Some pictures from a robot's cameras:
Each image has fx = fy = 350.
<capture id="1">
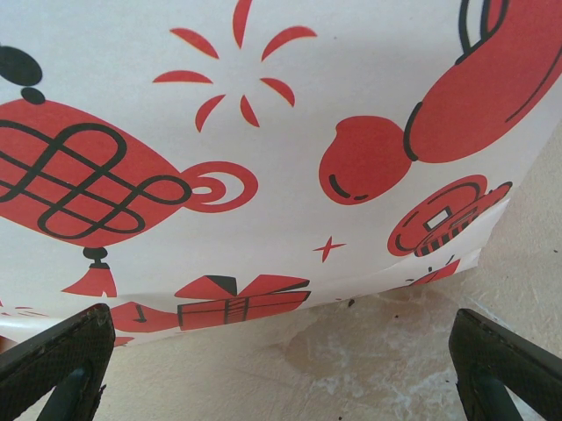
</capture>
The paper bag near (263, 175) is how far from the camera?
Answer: 7.4 centimeters
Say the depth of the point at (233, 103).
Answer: 6.0 centimeters
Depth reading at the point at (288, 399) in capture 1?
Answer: 14.4 centimeters
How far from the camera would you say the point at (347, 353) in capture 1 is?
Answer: 15.2 centimeters
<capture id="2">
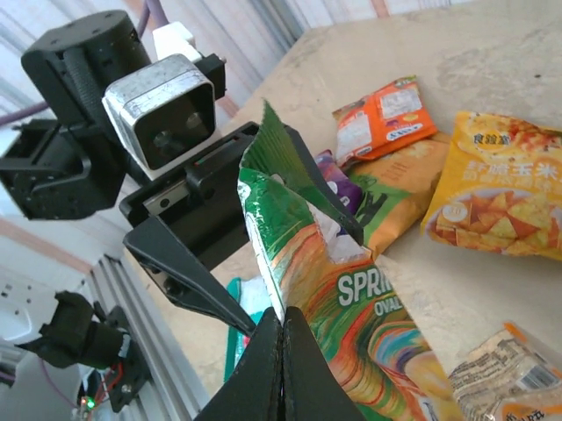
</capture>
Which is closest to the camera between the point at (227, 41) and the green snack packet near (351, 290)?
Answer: The green snack packet near (351, 290)
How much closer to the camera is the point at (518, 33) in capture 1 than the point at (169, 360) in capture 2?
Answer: 43.2 centimeters
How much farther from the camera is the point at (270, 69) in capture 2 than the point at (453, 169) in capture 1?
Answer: 83.6 centimeters
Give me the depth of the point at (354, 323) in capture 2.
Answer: 11.9 centimeters
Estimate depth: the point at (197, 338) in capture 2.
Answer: 48.5 centimeters
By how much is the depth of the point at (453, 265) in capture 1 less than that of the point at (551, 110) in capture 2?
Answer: 22.2 centimeters
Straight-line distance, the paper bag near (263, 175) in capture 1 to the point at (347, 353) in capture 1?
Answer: 11.1 centimeters
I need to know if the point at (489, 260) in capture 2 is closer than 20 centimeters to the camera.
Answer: No
